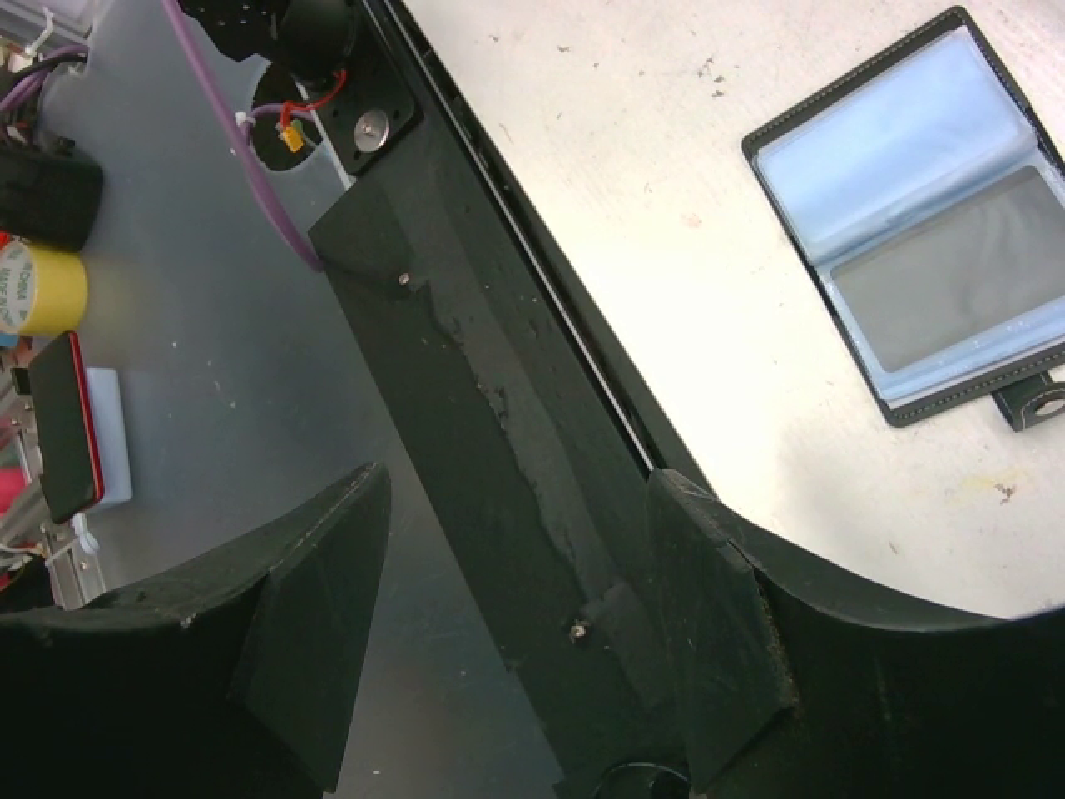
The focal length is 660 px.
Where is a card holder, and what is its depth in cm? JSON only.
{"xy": [866, 150], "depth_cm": 30.0}
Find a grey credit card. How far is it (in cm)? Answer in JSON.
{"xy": [962, 287], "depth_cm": 27.7}
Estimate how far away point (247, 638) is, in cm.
7.4
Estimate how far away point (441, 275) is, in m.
0.418
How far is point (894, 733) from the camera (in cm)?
5.6
